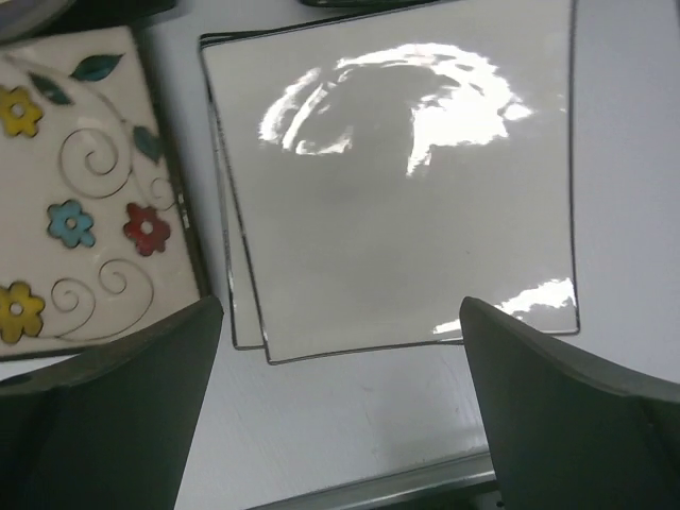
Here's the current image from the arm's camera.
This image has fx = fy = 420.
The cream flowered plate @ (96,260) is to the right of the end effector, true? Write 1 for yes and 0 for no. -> 0
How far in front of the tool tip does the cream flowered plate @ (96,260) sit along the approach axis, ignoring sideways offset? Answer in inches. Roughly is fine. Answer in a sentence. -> Ignoring sideways offset, the cream flowered plate @ (96,260) is ahead of the fingertips along the approach axis by 4 in.
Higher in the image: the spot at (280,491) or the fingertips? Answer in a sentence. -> The fingertips are higher in the image.
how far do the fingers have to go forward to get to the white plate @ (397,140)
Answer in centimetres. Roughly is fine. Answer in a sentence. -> In the gripper's forward direction, the gap from the tips to the white plate @ (397,140) measures 15 cm.
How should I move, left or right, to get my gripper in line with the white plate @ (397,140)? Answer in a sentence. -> In the photo, the white plate @ (397,140) is found to the right of the gripper.
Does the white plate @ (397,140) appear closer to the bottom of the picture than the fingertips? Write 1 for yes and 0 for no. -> 0.
